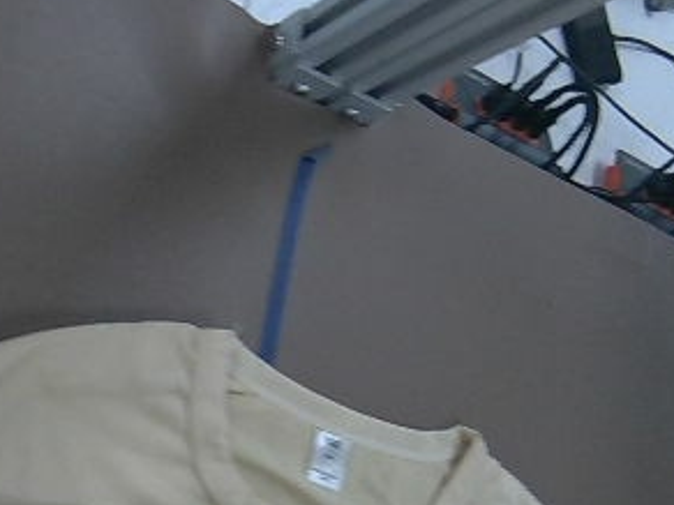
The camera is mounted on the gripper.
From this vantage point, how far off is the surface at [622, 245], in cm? 69.2 cm
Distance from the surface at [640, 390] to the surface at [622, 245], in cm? 9.0 cm
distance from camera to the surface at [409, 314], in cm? 57.0 cm
